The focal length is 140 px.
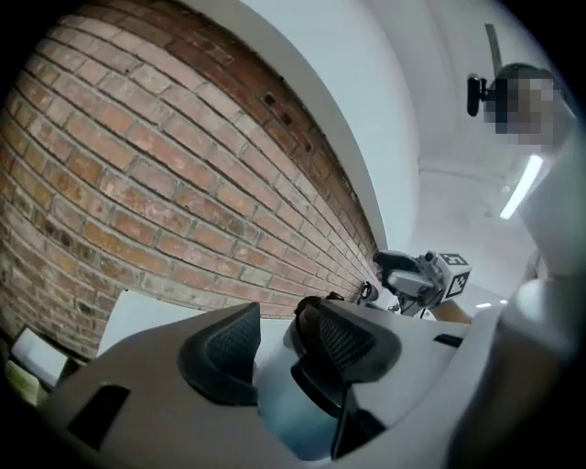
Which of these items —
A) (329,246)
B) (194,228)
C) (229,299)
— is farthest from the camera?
(329,246)

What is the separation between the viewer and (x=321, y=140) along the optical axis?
0.444 metres

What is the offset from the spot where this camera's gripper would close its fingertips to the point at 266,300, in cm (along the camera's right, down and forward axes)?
(-9.1, 19.7, 37.5)

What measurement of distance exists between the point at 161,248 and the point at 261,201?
27.6 cm

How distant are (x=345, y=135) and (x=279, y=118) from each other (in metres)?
0.202

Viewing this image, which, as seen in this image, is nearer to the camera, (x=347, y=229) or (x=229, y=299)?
(x=229, y=299)

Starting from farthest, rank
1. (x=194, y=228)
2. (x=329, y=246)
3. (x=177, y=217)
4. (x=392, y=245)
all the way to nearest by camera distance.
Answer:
1. (x=392, y=245)
2. (x=329, y=246)
3. (x=194, y=228)
4. (x=177, y=217)

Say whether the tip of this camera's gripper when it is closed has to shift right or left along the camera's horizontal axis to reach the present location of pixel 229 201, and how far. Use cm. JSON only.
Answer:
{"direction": "left", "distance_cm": 15.6}

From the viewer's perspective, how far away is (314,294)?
2.232 ft

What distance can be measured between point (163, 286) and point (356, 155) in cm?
67.7

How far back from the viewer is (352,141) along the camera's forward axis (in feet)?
1.171

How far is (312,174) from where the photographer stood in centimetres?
46.2

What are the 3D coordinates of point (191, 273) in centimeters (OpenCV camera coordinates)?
(-24.7, 10.1, 30.3)

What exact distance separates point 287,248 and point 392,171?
63.4cm

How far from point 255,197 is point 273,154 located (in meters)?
0.133

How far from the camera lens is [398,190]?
0.669 m

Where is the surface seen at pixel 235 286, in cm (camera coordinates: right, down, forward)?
(-16.1, 15.9, 39.0)

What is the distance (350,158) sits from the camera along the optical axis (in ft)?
1.414

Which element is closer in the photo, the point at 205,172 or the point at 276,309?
the point at 205,172

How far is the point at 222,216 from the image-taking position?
322mm

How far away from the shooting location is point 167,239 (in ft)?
0.831

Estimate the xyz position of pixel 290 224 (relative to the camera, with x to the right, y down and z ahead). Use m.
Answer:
(0.005, -0.030, 0.461)

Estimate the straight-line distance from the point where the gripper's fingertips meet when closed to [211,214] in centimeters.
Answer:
29.2

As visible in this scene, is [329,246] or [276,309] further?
[329,246]

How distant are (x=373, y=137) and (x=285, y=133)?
323 mm

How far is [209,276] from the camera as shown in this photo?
1.096 ft

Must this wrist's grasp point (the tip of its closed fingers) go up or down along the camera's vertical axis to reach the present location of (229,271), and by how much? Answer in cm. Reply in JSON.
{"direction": "down", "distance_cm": 5.4}
